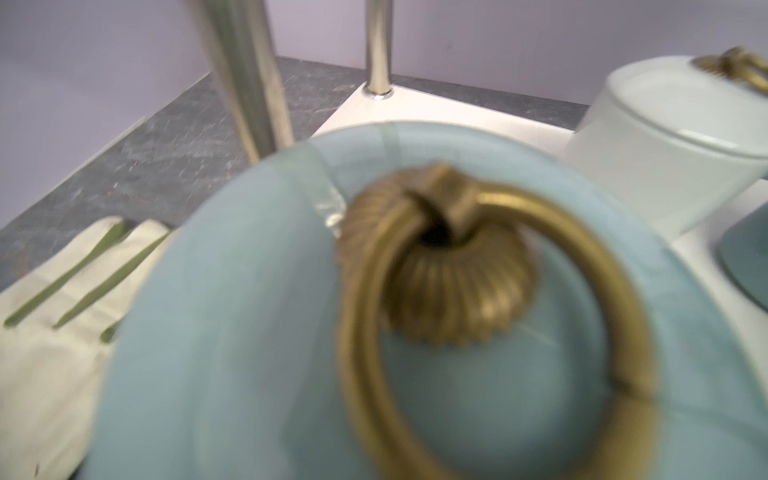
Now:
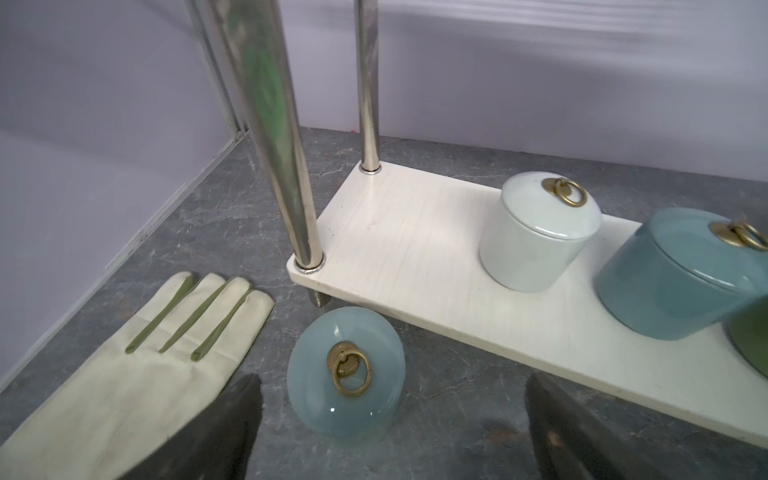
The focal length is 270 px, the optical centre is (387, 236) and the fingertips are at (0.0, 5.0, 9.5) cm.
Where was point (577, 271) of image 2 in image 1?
[692, 236]
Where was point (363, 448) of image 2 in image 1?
out of view
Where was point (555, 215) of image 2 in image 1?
[729, 112]
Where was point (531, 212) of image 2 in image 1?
[675, 108]
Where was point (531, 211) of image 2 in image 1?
[675, 107]
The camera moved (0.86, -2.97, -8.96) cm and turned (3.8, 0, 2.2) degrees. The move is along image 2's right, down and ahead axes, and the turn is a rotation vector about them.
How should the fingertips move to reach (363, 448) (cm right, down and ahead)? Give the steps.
Same point in image 1: out of view, so can't triangulate
Depth by eye: about 22.5 cm
Right of the camera: about -2.1 cm
Down from the camera: about 16.6 cm
From the fingertips = (right, down, depth) - fingertips = (-2.1, 16.6, 22.5) - (0.0, 5.0, 9.5) = (-2.1, 11.6, 13.0) cm
Between the fingers? no
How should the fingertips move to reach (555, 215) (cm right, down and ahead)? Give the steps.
Same point in image 1: (729, 112)
Lens distortion: small
With the camera's turn undone = (729, 112) rotated by (-3.8, 0, -2.2) degrees = (715, 121)
Shift in x = 715 - 555 = 160 px
Pixels from centre = 715 - 387 = 328 px
Depth = (focal length * move right - pixels from centre * move ahead) / shift = (270 * 0.86 - 328 * (-8.96)) / 160 = (232.2 - (-2938.88)) / 160 = 3171.08 / 160 = 19.8 cm
Right of the camera: about 12.4 cm
Down from the camera: about -1.4 cm
From the fingertips = (right, down, depth) - fingertips = (12.4, -1.4, 19.8) - (0.0, 5.0, 9.5) = (12.4, -6.4, 10.3) cm
Between the fingers? no
